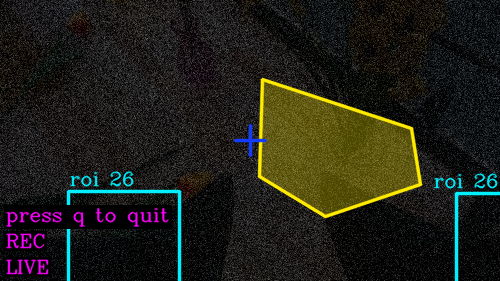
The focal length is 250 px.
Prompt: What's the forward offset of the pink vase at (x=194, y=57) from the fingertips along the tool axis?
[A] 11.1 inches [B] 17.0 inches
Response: [A]

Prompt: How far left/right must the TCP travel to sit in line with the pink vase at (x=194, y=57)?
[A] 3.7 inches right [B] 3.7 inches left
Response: [B]

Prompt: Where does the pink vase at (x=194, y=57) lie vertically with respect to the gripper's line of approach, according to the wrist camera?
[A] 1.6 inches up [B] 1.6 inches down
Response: [A]

